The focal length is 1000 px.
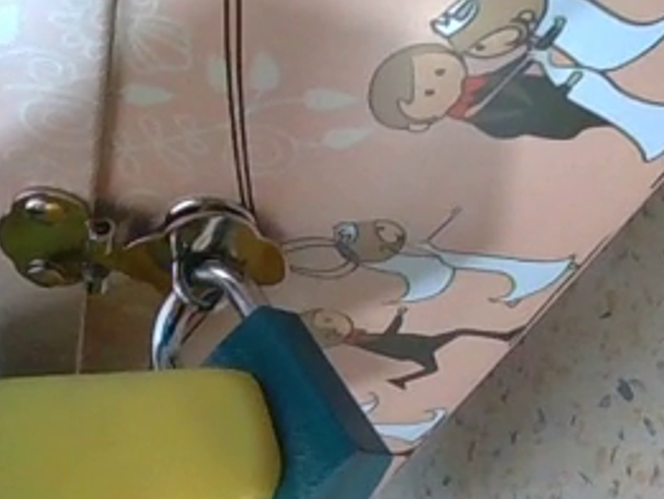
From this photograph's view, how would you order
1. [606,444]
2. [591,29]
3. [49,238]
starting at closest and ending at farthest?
[591,29]
[49,238]
[606,444]

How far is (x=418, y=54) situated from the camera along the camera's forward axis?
4.17 inches

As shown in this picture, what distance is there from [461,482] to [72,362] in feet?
0.36

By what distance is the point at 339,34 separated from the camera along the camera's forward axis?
0.10 meters

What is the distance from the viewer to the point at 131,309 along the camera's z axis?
142 mm

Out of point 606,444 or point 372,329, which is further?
point 606,444

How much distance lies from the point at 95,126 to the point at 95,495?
0.04 m

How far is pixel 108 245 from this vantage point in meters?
0.13

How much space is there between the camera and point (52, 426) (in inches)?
4.36

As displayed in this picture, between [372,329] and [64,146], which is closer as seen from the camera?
[64,146]

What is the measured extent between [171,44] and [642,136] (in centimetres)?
5.6

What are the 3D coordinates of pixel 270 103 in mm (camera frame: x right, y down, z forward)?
(-7, -16, 110)

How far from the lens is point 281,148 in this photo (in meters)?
0.12

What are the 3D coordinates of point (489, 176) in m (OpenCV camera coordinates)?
(0.019, -0.009, 0.124)

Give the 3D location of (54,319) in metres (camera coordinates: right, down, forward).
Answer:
(-0.040, 0.010, 0.145)

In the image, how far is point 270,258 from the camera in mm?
131

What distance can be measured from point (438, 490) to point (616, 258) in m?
0.08

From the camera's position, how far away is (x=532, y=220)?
5.21 inches

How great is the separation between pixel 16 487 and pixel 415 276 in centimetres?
6.2

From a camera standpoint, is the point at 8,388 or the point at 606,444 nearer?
the point at 8,388

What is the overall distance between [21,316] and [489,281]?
0.07 metres

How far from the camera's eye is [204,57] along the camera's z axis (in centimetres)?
10.4

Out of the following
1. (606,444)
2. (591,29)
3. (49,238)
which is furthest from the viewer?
(606,444)
